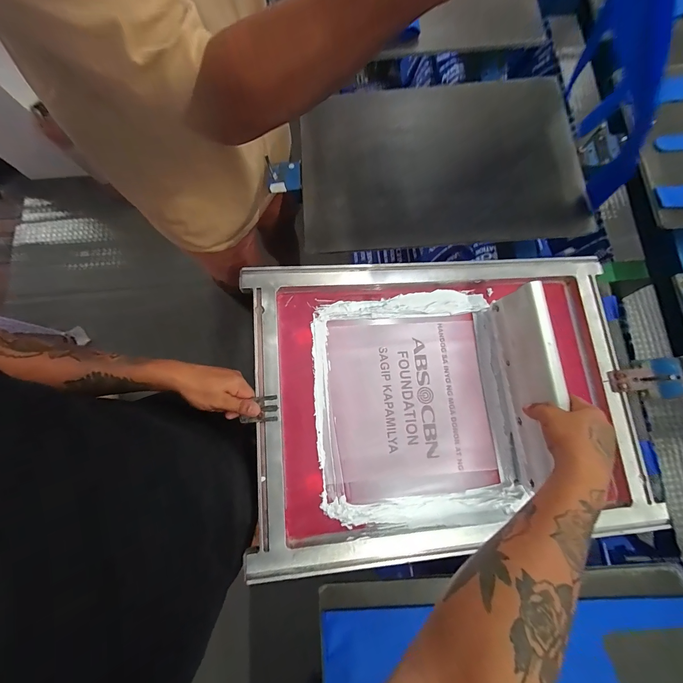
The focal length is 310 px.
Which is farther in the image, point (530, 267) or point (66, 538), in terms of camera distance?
point (530, 267)

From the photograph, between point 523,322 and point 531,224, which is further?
point 531,224

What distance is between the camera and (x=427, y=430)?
52.6 cm

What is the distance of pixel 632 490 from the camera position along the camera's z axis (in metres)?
0.503

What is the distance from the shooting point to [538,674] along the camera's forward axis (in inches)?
8.55

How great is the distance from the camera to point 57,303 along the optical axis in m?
1.452

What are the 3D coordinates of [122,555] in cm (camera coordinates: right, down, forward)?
(-18.0, 17.5, 25.1)

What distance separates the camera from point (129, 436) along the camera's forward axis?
11.06 inches

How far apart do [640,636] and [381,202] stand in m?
0.898

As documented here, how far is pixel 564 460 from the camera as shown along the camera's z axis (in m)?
0.338

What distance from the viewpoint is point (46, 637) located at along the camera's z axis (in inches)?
8.22

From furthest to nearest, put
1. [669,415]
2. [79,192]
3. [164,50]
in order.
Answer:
1. [79,192]
2. [669,415]
3. [164,50]

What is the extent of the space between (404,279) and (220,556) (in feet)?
1.569

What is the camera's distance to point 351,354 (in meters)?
0.542

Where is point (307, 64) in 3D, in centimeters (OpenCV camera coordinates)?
(-3.2, -26.4, 29.2)

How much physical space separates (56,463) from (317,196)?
62.7 centimetres

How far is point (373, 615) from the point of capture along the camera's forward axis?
1.619ft

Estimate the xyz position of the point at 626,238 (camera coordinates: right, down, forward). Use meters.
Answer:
(1.371, -0.493, 1.471)

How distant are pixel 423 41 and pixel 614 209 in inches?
53.03

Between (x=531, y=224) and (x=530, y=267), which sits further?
(x=531, y=224)

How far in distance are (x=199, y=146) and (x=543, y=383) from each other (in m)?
0.673

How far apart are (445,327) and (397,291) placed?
4.30 inches

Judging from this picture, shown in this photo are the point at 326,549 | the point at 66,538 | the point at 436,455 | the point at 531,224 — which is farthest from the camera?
the point at 531,224
